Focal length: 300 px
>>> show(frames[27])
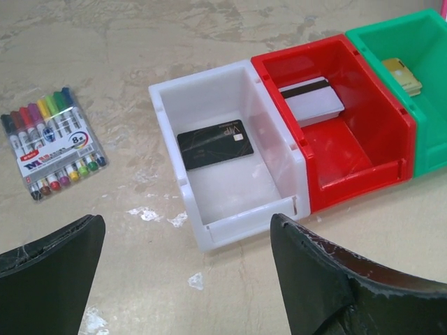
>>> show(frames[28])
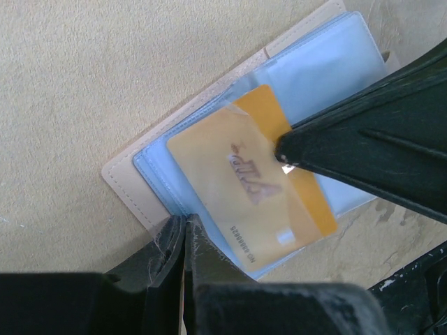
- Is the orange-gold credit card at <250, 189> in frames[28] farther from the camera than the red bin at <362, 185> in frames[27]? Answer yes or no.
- no
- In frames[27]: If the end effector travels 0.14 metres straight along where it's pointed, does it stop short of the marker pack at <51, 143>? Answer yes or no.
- yes
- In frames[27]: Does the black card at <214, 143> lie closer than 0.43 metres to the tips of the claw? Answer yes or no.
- yes
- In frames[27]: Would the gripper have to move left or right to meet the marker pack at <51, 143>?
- left
